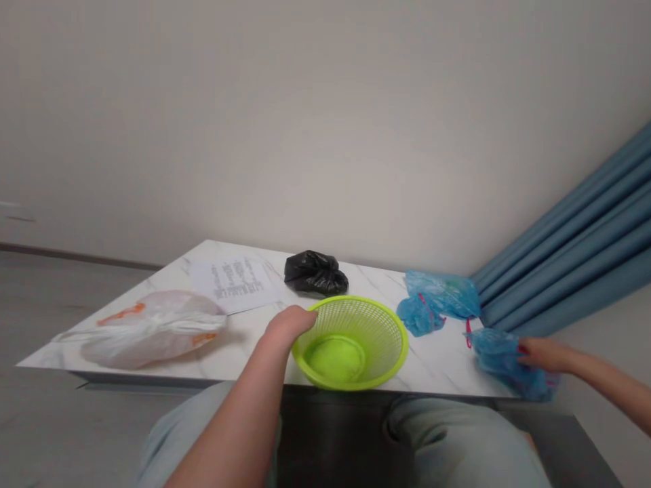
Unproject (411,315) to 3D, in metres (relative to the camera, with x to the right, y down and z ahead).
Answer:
(0.298, 0.331, 0.686)

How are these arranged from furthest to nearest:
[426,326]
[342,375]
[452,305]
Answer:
[452,305] → [426,326] → [342,375]

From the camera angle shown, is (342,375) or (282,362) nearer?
(282,362)

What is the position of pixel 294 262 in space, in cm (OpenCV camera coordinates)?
(-9.7, 8.3, 74.9)

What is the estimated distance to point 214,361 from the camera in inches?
23.44

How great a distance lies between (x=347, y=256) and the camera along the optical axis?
5.553 feet

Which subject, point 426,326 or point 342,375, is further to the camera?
point 426,326

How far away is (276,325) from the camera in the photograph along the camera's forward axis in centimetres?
37.2

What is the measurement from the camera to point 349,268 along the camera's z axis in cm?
100.2

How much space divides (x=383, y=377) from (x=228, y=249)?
2.769 ft

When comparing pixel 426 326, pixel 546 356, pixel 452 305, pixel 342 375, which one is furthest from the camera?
pixel 452 305

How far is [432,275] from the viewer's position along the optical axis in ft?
2.68

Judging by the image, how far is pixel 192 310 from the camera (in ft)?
1.66

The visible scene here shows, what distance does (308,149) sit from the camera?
1.93m

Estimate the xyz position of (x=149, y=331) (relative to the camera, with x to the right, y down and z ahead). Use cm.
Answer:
(-29.8, 20.6, 45.1)

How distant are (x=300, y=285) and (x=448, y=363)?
0.59m

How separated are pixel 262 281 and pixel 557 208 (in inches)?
43.31

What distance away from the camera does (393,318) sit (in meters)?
0.52

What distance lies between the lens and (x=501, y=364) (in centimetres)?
48.1

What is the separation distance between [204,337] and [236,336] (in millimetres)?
152

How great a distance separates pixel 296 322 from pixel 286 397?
0.46 meters

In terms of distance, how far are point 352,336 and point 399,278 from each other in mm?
423
